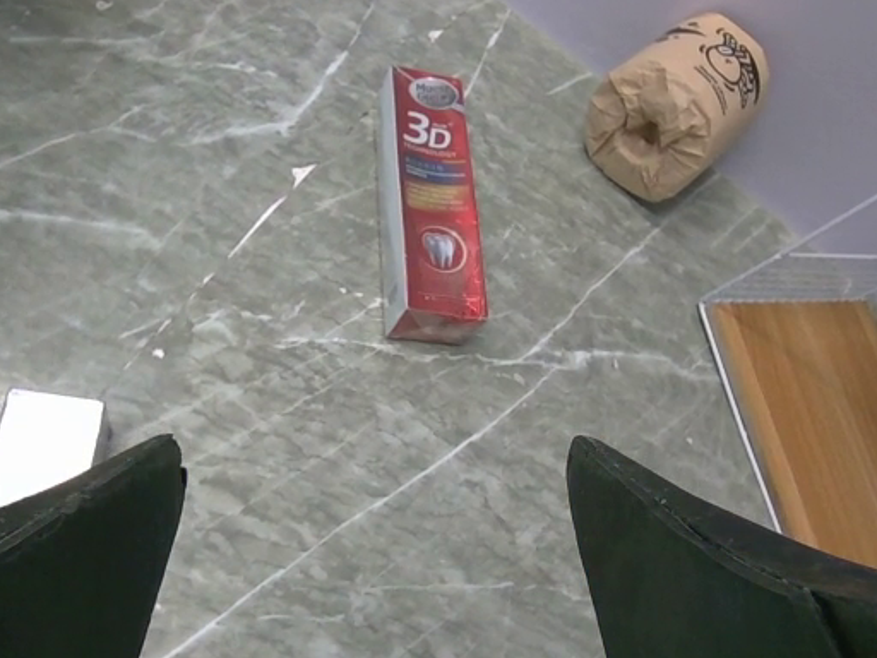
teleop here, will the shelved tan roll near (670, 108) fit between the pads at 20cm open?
yes
